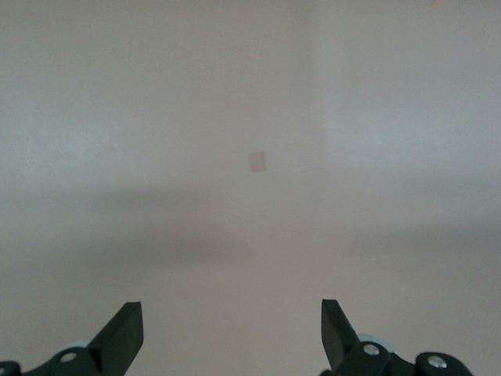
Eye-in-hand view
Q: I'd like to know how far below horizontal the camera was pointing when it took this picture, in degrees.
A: 84 deg
